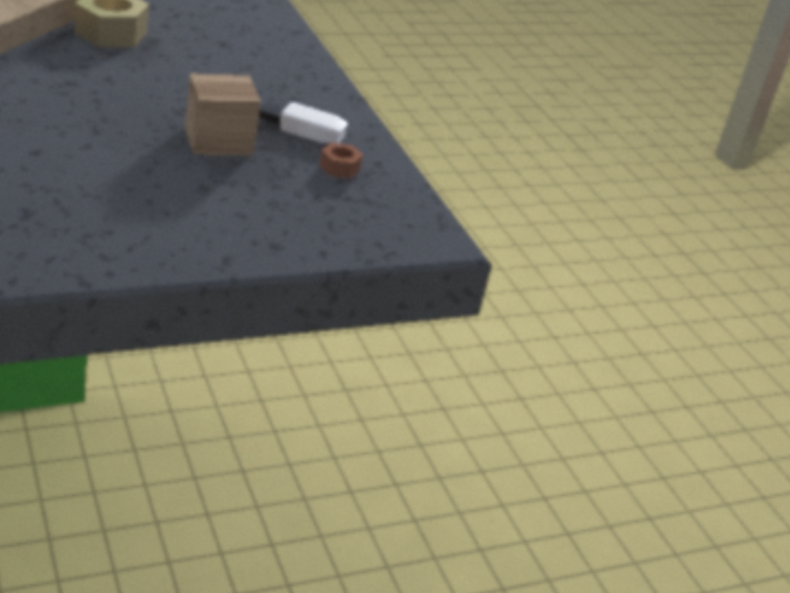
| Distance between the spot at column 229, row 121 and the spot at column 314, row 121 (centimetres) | 4.6 |
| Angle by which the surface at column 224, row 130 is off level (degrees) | 90 |
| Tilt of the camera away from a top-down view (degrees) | 56 |
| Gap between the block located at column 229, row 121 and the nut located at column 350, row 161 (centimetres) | 3.0 |
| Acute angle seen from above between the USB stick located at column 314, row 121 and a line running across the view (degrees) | 18 |
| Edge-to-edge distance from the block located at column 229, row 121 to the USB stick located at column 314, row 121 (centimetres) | 0.9 |
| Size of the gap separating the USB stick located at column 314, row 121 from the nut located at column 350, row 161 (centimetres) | 1.2 |
